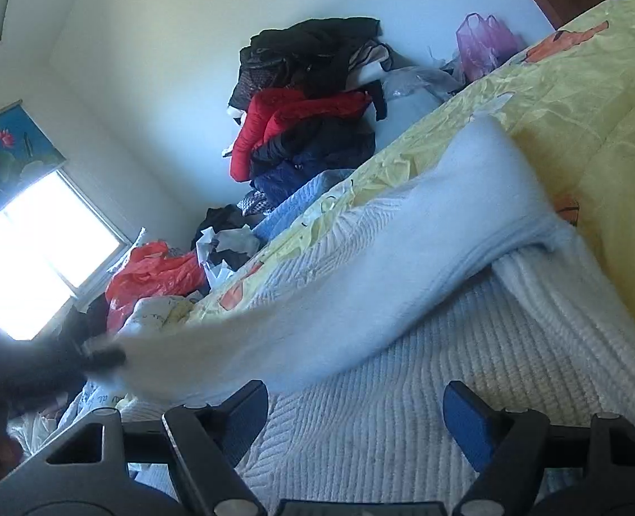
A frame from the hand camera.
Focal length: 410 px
which is deeper the point at x=353, y=425 or the point at x=622, y=319 The point at x=353, y=425 lies farther out.
How far from the camera would you say the point at x=51, y=172 is (centimeters)? Roughly 241 cm.
I want to know how far the point at x=214, y=196 is from the camera. Measure in centimeters. That's 293 cm.
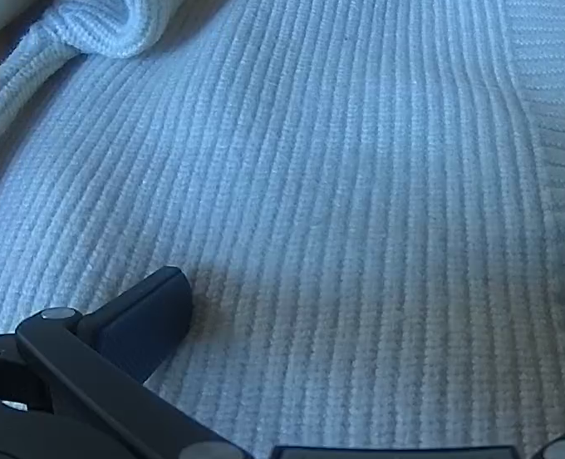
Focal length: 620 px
which is deeper the point at x=539, y=389 or the point at x=57, y=338 The point at x=539, y=389 lies farther out.
How far from the camera would you say the point at x=338, y=278 is (centimeters)? Roughly 15 cm.
I want to know how far the point at x=158, y=421 is from the camera. Measure in centimeters. That's 7 cm.
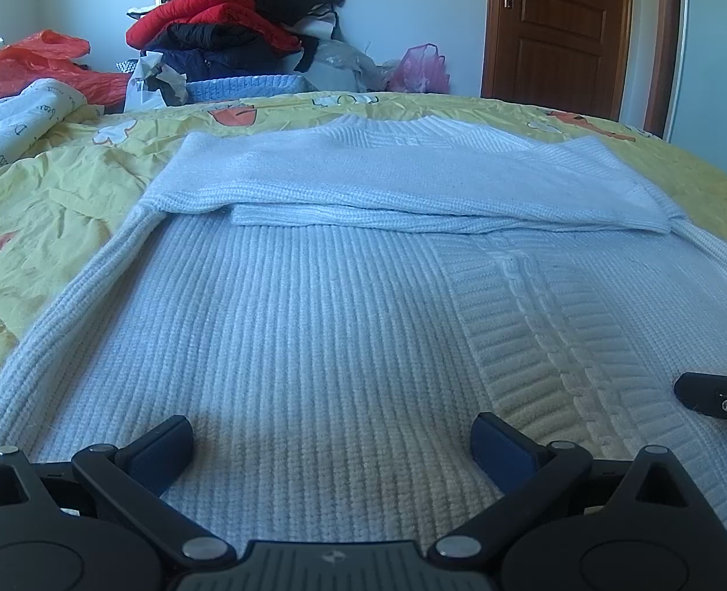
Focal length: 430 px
which is deeper the point at x=196, y=527 or the point at x=152, y=194 The point at x=152, y=194 lies farther out.
How far from the camera would you say the point at x=539, y=93 is (centimeters)? Roughly 216 cm.
I want to know how far the point at x=51, y=460 is from the camera. Measure in centimeters. That's 12 cm.
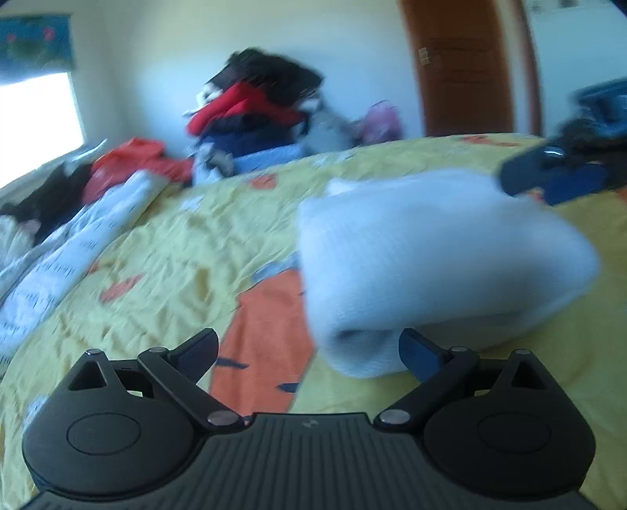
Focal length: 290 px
which is deeper the point at x=327, y=389 or the point at x=180, y=50 The point at x=180, y=50 lies farther out.
How far from the camera would you say the point at x=190, y=475 is (centimeters)? Roughly 4 cm.
I want to know how far the point at x=340, y=32 is from the camera. Measure in centimeters. That's 180 cm.
